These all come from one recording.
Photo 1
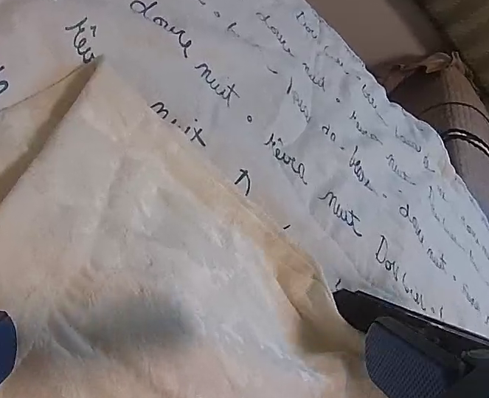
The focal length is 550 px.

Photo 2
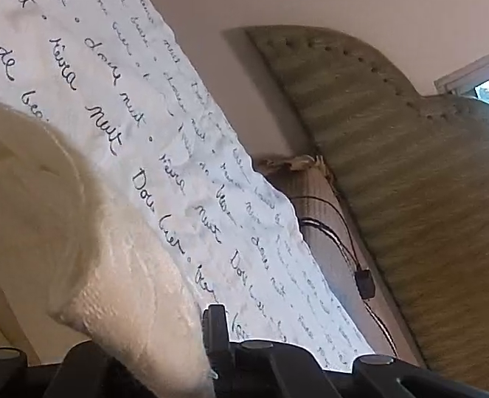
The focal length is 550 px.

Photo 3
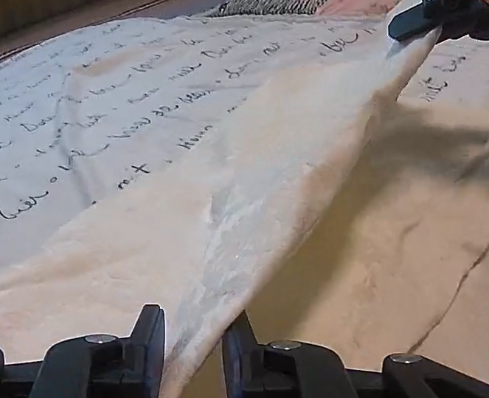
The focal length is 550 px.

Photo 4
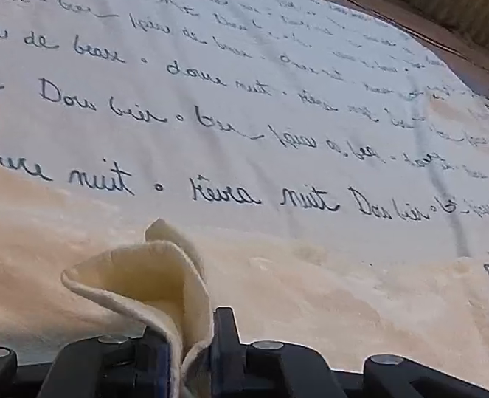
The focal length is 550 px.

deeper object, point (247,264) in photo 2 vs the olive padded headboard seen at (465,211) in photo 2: olive padded headboard seen at (465,211) in photo 2
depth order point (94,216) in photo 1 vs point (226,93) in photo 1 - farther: point (226,93) in photo 1
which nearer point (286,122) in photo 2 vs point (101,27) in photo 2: point (101,27) in photo 2
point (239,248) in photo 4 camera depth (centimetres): 26.6
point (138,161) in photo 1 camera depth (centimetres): 26.3
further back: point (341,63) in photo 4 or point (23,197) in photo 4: point (341,63) in photo 4
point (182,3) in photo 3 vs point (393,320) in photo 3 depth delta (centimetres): 119.8
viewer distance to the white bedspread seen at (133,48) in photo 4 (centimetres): 39.0
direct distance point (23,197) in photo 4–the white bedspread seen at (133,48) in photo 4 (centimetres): 22.2
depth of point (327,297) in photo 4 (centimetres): 26.8
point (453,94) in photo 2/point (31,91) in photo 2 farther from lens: point (453,94) in photo 2
